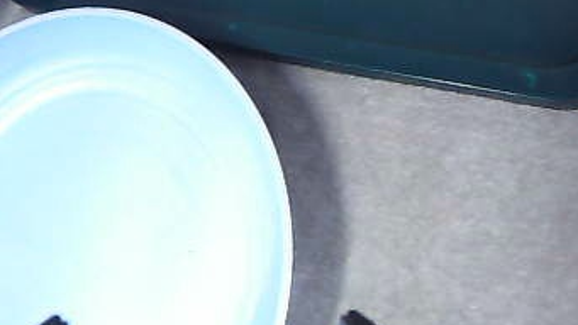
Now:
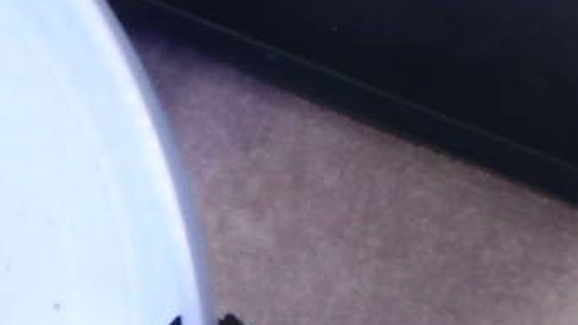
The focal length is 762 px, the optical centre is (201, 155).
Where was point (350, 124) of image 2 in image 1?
[310, 72]
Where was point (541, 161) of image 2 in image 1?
[480, 67]
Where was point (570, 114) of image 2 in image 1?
[498, 22]
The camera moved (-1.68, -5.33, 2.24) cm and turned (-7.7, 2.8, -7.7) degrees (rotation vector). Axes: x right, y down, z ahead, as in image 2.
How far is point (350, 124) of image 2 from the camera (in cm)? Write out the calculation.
Match in image 1: (310, 72)
Lens distortion: small
With the camera's turn undone = (310, 72) rotated by (7.7, -2.8, 7.7) degrees = (292, -19)
Shift in y = -19 − 124 = -143 px
Pixels from centre = -19 − 155 = -174 px
Depth = (focal length × move down − pixels from centre × move ahead) ÷ shift = (762 × (-5.33) − (-174) × 2.24) ÷ (-143) = (-4061.46 − (-389.76)) ÷ (-143) = -3671.7 ÷ (-143) = 25.7 cm
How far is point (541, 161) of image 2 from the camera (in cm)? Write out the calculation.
Match in image 1: (480, 67)
Lens distortion: small
With the camera's turn undone = (480, 67) rotated by (7.7, -2.8, 7.7) degrees = (460, 0)
Shift in y = 0 − 161 = -161 px
Pixels from centre = 0 − 155 = -155 px
Depth = (focal length × move down − pixels from centre × move ahead) ÷ shift = (762 × (-5.33) − (-155) × 2.24) ÷ (-161) = (-4061.46 − (-347.2)) ÷ (-161) = -3714.26 ÷ (-161) = 23.1 cm
